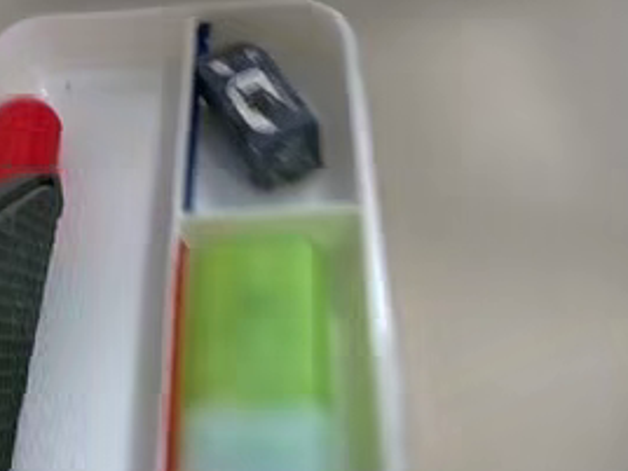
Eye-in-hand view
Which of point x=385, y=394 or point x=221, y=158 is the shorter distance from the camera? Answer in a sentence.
That would be point x=385, y=394.
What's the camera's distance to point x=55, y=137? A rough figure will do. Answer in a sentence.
Its depth is about 193 millimeters.
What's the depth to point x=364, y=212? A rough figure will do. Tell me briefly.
Approximately 172 millimeters.
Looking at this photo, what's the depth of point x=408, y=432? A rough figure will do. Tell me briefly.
Depth: 161 millimeters.
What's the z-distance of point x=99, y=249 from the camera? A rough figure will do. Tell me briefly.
184 millimeters from the camera.
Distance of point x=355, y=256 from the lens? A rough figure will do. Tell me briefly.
Around 170 millimeters.
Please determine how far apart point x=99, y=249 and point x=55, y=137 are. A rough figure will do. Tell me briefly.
approx 28 millimeters
